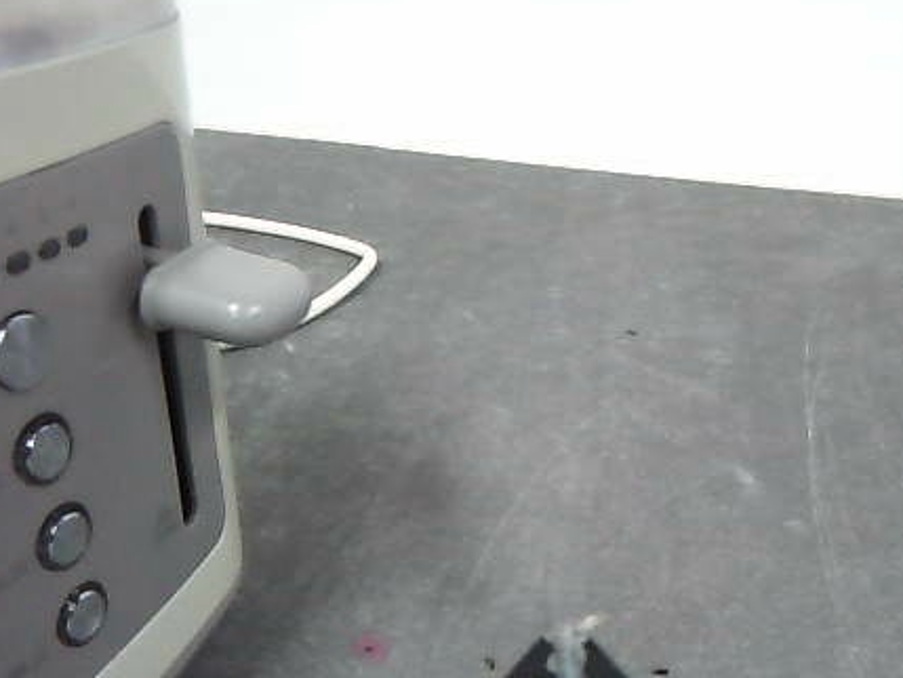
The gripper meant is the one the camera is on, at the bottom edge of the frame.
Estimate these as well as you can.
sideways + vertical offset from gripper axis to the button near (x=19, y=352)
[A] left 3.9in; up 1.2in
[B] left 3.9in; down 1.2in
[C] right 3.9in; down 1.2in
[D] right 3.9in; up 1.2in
A
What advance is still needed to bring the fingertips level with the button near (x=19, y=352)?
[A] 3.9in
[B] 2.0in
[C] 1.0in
B
